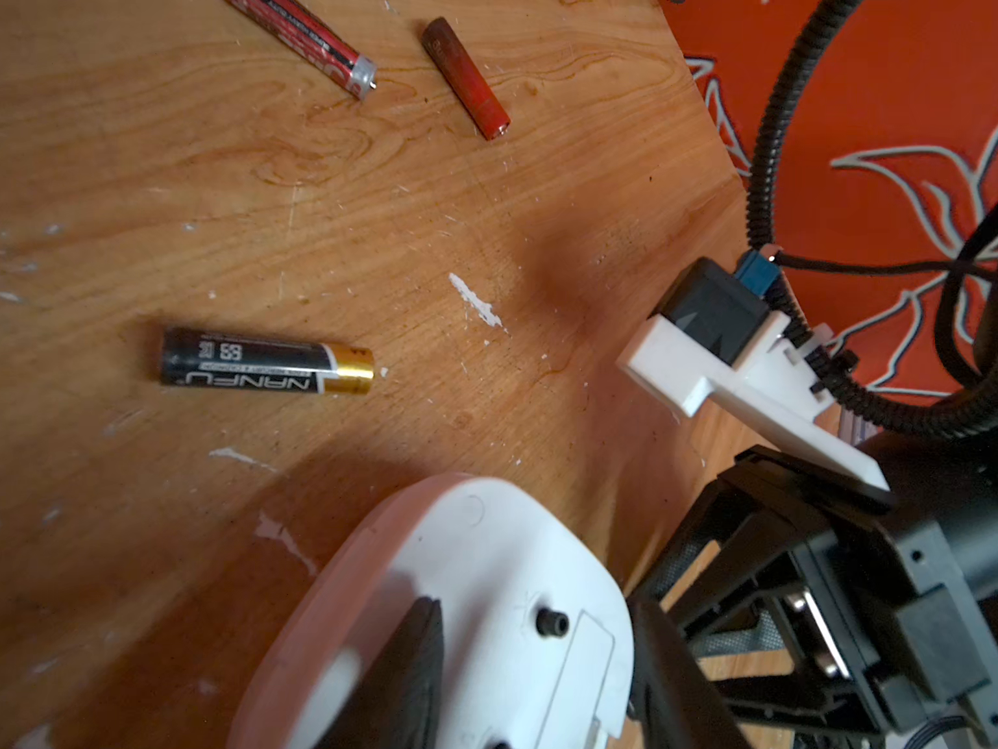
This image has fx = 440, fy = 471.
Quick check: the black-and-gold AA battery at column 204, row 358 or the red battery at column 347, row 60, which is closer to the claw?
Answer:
the black-and-gold AA battery
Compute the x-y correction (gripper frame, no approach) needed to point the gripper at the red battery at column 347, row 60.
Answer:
6.9 cm left / 11.2 cm up
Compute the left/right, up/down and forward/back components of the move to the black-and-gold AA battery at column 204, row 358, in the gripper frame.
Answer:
8.1 cm left / 4.4 cm up / 3.3 cm forward
